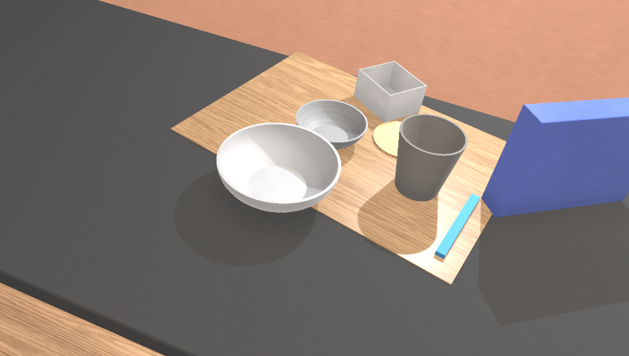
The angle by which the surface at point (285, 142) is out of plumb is 39°.
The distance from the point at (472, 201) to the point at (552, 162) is 5 inches.
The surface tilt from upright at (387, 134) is 90°.
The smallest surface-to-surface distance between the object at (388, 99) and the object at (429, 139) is 4 inches.
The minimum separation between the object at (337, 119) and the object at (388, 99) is 2 inches.
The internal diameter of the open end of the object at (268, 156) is 6 inches.
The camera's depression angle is 42°.
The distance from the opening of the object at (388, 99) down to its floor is 2 inches.
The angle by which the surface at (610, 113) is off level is 2°.
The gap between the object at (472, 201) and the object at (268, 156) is 6 inches.
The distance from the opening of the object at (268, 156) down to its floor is 2 inches.
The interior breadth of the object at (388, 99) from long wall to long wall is 3 inches.
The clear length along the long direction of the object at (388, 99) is 3 inches.
